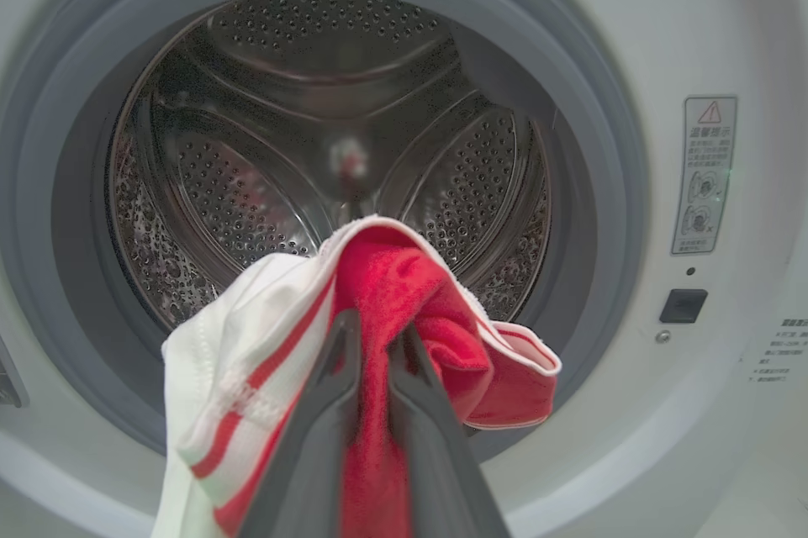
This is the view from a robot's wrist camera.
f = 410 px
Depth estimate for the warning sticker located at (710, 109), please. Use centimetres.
approximately 17.5 centimetres
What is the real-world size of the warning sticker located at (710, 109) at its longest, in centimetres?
approximately 7.6 centimetres
